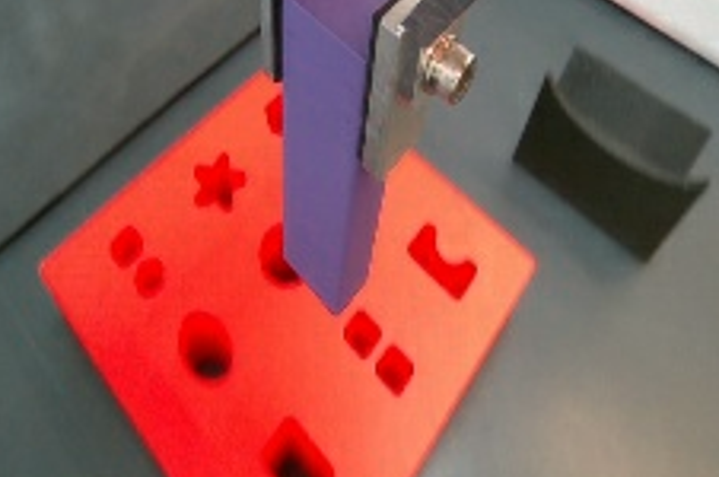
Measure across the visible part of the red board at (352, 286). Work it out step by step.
Real size ≈ 23.4 cm
Opposite edges: (156, 458), (460, 192)
Apparent size = √((460 − 156)² + (458 − 192)²) = 404 px
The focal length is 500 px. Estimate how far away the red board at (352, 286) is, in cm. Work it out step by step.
Distance = focal length × real size ÷ apparent size = 500 × 23.4 ÷ 404 = 29.0 cm
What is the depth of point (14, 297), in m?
0.359
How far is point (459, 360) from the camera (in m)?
0.294
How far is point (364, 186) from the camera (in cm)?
16.7
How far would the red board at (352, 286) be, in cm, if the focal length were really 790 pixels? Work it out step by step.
Distance = focal length × real size ÷ apparent size = 790 × 23.4 ÷ 404 = 45.8 cm
